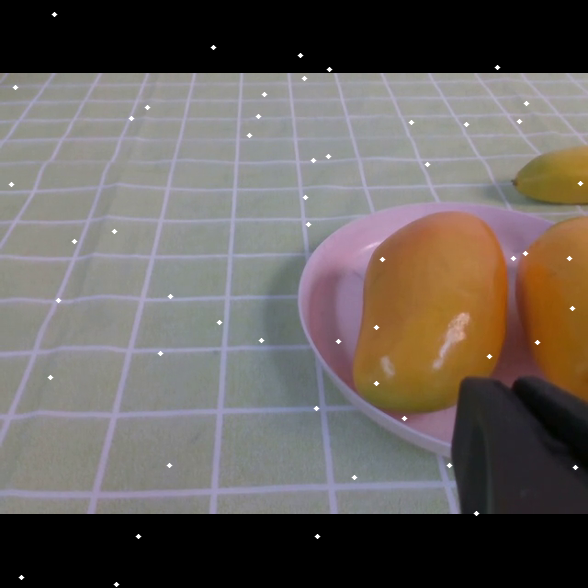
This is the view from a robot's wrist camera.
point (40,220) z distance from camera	38.6 cm
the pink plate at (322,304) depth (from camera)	31.1 cm
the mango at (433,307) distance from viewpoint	23.3 cm
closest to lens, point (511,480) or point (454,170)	point (511,480)
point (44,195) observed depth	41.0 cm
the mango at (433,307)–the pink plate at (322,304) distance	8.9 cm
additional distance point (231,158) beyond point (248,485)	21.6 cm
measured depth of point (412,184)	42.1 cm
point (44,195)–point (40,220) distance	3.3 cm
